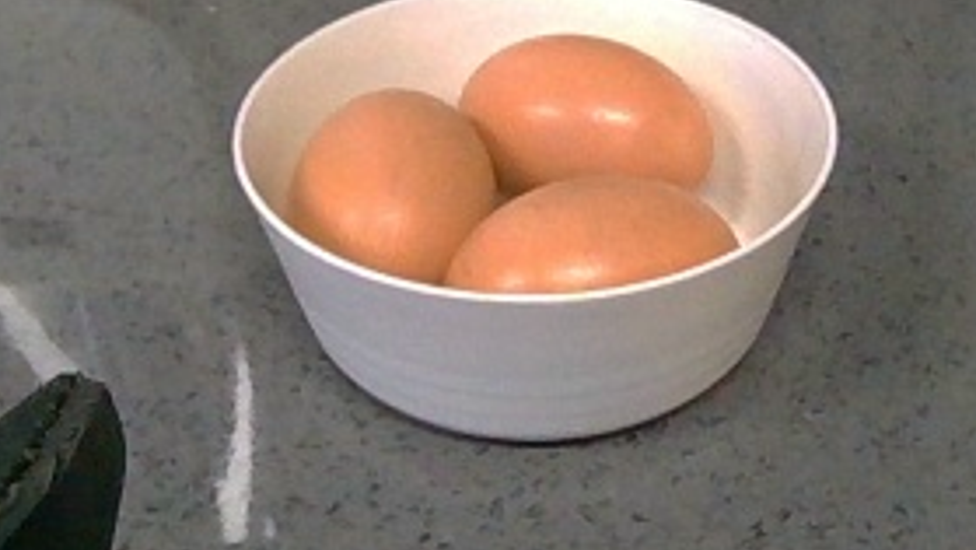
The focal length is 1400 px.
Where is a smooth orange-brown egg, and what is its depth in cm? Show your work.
Location: (564, 103)
Edges: (467, 115), (705, 110)
Size in pixels = √((705 - 467)² + (115 - 110)²) = 238 px
Physical size ≈ 5.2 cm
Distance from the camera = focal length · physical size / size in pixels = 1400 · 5.2 / 238 = 30.6 cm
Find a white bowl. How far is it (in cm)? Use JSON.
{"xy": [501, 366], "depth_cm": 24.2}
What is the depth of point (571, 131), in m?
0.30
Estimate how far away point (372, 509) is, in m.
0.25
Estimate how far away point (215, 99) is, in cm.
38.0
